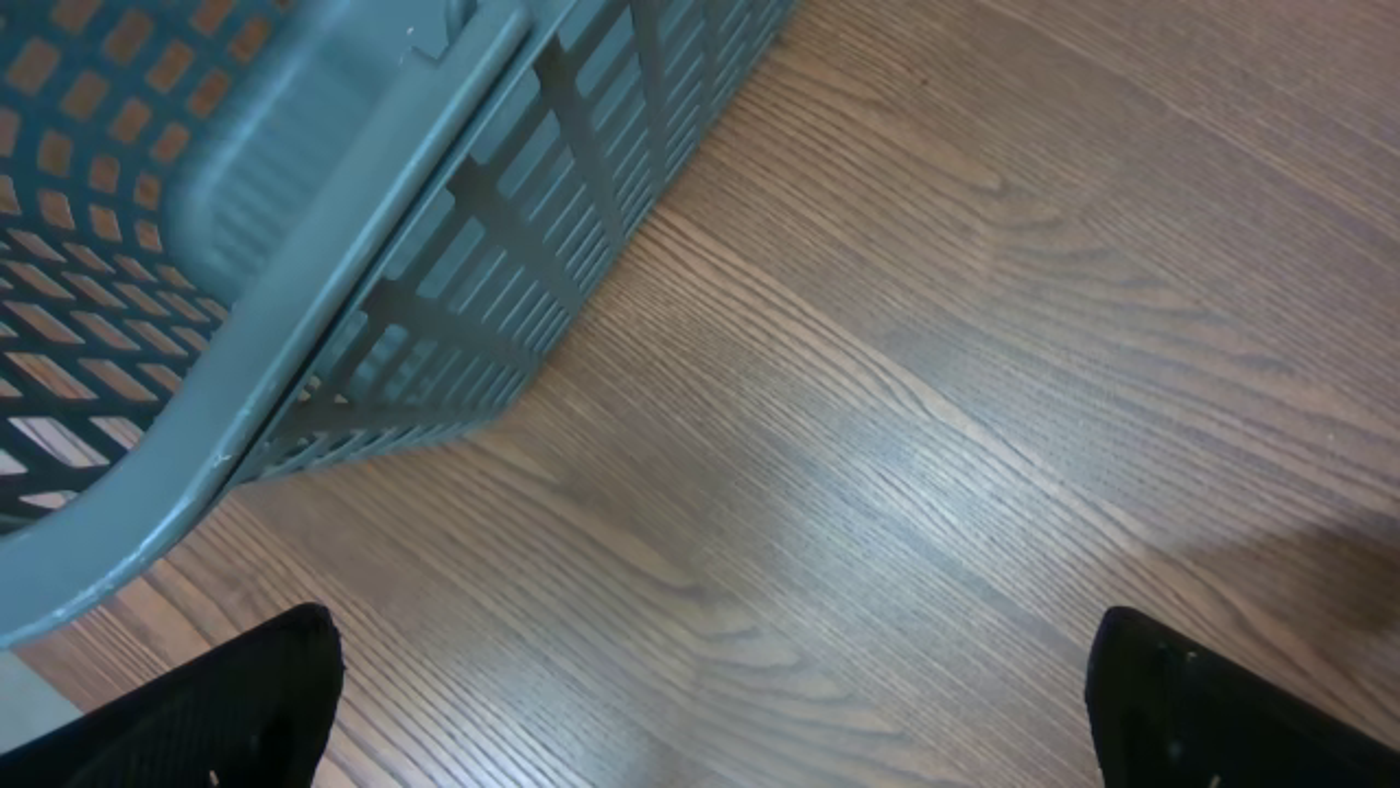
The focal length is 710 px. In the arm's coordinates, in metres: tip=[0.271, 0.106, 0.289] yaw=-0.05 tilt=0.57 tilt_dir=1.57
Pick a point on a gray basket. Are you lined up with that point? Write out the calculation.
Gray basket: pixel (390, 184)
Going straight down, the gripper lands at: (717, 521)
Gap right in the image ≈ -0.062 m
Gap up in the image ≈ 0.079 m
Image right, in the arm's axes = (cos(yaw), sin(yaw)) = (cos(-0.05), sin(-0.05)) = (0.999, -0.050)
Image up, in the arm's axes = (-sin(yaw), cos(yaw)) = (0.050, 0.999)
Move = gap right × image right + gap up × image up = -0.062 × (0.999, -0.050) + 0.079 × (0.050, 0.999) = (-0.058, 0.082) m
New position = tip + move = (0.271, 0.106) + (-0.058, 0.082) = (0.213, 0.188) m
Distance to move = √((-0.058)² + 0.082²) = 0.100 m
Lined up (within 0.02 m)? 0.100 ≥ 0.02, so no
